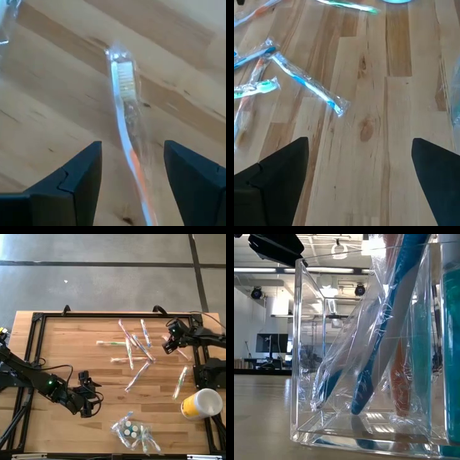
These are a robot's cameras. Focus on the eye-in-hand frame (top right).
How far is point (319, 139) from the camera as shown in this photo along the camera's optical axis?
298mm

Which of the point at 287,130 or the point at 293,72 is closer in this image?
the point at 287,130

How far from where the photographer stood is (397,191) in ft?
0.816

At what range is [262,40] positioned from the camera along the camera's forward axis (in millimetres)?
435

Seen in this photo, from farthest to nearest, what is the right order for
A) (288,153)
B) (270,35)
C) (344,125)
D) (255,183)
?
(270,35) > (344,125) > (288,153) > (255,183)

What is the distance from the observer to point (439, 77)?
0.325 metres

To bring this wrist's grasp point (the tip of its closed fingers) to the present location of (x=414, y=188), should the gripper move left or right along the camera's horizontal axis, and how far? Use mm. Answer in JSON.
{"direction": "right", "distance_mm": 75}

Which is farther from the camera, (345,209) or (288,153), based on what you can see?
(345,209)

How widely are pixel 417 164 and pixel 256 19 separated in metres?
0.518

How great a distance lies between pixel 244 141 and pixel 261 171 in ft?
0.918

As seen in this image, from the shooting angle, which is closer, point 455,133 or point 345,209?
point 345,209

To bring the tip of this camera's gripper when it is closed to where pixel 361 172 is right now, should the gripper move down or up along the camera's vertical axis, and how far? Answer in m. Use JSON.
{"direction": "down", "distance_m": 0.059}

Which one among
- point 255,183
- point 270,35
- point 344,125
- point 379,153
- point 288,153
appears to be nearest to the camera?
point 255,183

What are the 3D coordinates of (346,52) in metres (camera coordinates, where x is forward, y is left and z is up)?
(0.383, 0.001, 0.114)

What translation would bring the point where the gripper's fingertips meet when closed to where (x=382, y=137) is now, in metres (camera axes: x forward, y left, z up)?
(0.178, -0.043, -0.014)

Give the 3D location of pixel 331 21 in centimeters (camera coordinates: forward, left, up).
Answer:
(43.9, 3.5, 19.7)

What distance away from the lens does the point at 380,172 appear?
10.35 inches

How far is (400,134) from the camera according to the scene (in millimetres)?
286

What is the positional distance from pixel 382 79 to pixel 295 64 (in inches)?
6.64

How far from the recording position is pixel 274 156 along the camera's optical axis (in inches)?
3.25

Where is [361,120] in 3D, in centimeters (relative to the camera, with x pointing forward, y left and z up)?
(30.5, -2.1, -1.2)

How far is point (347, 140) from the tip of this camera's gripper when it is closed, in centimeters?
18.3

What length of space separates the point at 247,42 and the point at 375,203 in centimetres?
41.2

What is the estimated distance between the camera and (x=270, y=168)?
72 mm

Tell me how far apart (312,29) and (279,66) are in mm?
116

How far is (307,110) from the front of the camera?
32.8cm

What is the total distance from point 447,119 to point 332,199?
191 millimetres
